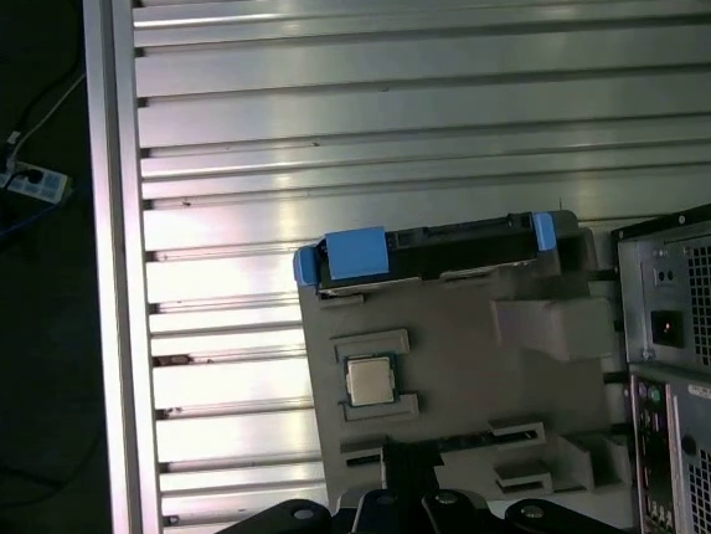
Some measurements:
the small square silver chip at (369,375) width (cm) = 3.4
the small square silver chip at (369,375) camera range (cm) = 35.2
